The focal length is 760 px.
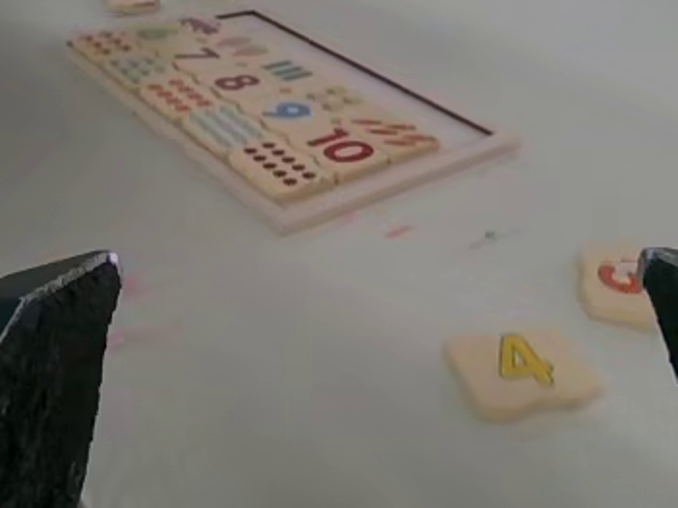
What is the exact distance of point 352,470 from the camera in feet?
0.584

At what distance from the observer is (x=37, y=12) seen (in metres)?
0.407

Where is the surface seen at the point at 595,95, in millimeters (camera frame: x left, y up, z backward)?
(-128, 79, -374)

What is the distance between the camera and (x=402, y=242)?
25.7 cm

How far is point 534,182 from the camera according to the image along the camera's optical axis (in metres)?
0.298

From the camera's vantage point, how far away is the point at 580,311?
235 mm

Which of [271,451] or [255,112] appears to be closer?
[271,451]

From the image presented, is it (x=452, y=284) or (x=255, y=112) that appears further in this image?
(x=255, y=112)

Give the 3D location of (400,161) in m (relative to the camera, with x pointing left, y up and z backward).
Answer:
(-0.024, 0.038, -0.301)

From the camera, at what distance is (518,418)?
19.6 cm

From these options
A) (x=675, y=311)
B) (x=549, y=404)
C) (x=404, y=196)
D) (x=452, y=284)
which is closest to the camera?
(x=675, y=311)

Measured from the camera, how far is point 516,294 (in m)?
0.239

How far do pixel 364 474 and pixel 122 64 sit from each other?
249 mm

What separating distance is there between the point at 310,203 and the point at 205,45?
153 millimetres

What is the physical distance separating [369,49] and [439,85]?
54 millimetres

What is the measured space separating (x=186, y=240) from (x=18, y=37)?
0.205 m

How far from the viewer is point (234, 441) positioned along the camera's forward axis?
181 millimetres

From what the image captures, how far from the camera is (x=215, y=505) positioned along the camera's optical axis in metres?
0.166

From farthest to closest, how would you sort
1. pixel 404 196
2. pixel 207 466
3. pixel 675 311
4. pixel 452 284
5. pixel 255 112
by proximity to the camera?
pixel 255 112 > pixel 404 196 > pixel 452 284 > pixel 207 466 > pixel 675 311

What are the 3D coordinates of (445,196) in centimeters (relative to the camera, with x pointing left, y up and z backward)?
(-4.0, 2.2, -28.4)

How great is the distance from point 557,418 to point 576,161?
0.494 feet

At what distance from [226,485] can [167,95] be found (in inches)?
8.07

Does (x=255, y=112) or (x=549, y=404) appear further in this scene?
(x=255, y=112)
